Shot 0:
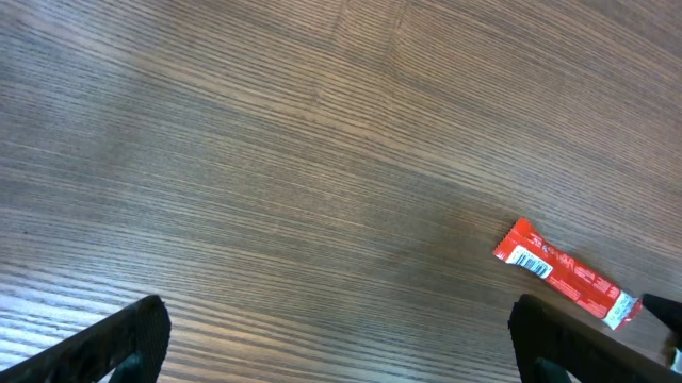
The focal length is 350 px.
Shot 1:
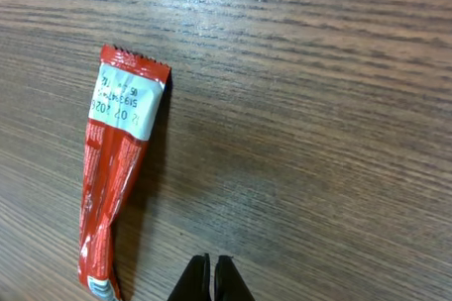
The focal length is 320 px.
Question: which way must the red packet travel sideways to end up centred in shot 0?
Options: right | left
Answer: left

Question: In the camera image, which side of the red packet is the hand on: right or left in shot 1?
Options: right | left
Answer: right

